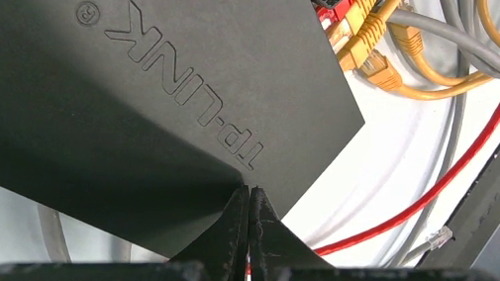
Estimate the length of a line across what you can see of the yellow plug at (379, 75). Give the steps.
Actual size ~ 1.4 cm
Endpoints: (372, 83), (391, 64)
Size in pixels = sqrt((391 - 372)**2 + (83 - 64)**2) = 27 px
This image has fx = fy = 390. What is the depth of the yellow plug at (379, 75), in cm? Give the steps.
Depth = focal length * actual size / size in pixels = 390 * 1.4 / 27 = 20.2 cm
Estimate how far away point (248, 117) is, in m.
0.138
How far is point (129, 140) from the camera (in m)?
0.115
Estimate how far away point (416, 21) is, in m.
0.192
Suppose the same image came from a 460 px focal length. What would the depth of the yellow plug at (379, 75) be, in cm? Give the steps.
Depth = focal length * actual size / size in pixels = 460 * 1.4 / 27 = 23.9 cm
